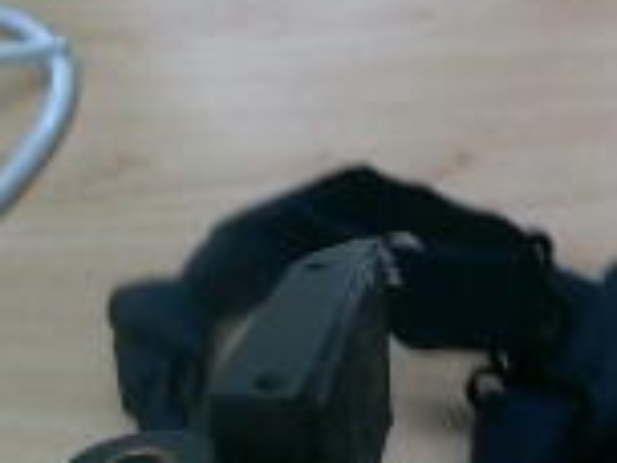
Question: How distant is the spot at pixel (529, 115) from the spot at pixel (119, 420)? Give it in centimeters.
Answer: Approx. 10.5 cm.

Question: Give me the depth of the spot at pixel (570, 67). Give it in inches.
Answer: Approx. 8.0 in.

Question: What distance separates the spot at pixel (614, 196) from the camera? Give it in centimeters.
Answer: Approx. 16.9 cm.

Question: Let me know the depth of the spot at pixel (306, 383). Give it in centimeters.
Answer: Approx. 7.4 cm.

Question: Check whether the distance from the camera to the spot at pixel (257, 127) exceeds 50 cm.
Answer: No.

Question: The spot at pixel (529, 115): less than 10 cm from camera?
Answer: No.

